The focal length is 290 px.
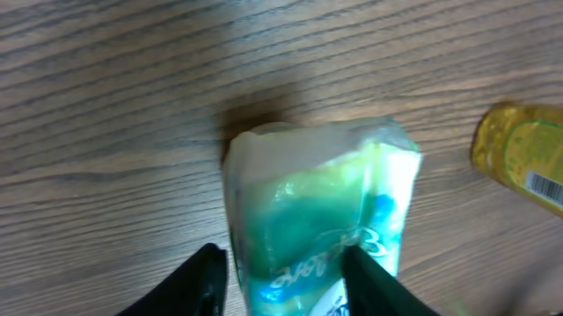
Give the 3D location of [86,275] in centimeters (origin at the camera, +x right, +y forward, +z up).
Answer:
(-13.1, 18.9, -7.8)

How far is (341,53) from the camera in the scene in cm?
16.6

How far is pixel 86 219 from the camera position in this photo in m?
0.17

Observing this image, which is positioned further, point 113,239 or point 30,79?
point 113,239

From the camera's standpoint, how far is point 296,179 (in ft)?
0.28

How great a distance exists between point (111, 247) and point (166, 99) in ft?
0.35

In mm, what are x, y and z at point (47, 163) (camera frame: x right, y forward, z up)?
(-127, 153, -3)

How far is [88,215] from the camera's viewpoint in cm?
17.1

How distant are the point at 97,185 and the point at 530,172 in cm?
26.9

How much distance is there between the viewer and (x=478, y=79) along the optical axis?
197mm

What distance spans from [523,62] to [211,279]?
0.808 feet

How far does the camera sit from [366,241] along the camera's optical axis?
9.6cm

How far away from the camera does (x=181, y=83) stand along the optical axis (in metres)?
0.15

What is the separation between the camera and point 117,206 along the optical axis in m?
0.17

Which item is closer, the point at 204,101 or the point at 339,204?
the point at 339,204

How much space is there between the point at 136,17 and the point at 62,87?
0.05 meters

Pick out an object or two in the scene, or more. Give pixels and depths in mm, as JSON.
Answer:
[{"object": "barcode label", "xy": [546, 183], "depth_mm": 175}]
